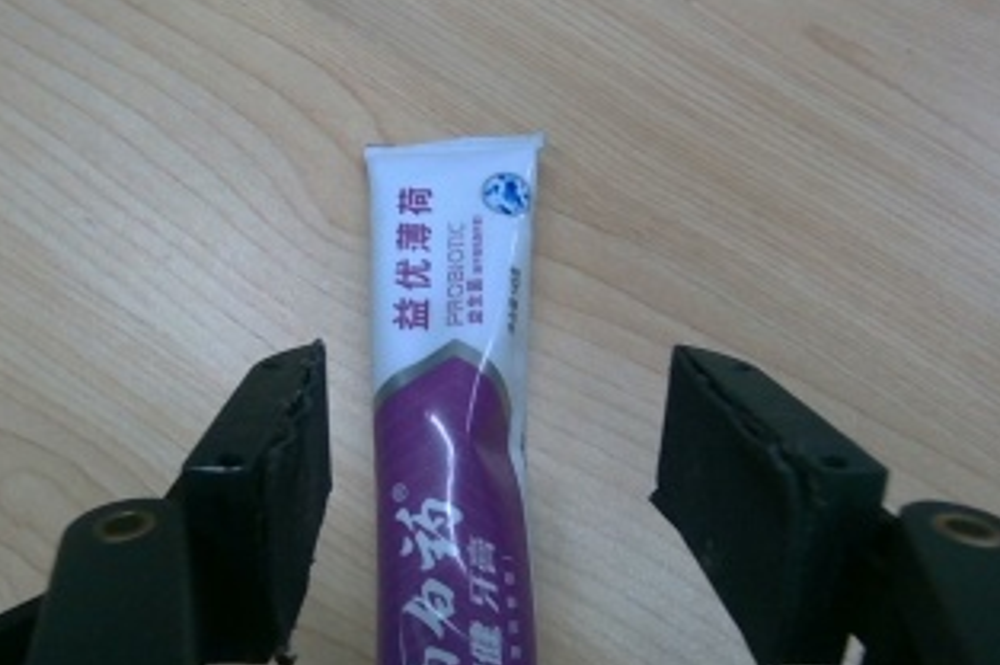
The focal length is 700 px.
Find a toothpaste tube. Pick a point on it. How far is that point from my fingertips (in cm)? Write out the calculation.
Where the fingertips would meet: pixel (491, 391), depth ≈ 11.2 cm
Toothpaste tube: pixel (455, 187), depth ≈ 16.7 cm
Ahead = object depth − fingertip depth = 16.7 − 11.2 = 5.5 cm
Right of the fingertips ≈ -0.4 cm
Down from the fingertips ≈ -4.6 cm
Distance = √(ahead² + right² + down²) = √(5.5² + (-0.4)² + (-4.6)²) = 7.2 cm
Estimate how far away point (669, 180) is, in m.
0.185
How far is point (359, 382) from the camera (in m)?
0.165
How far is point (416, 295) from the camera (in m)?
0.155
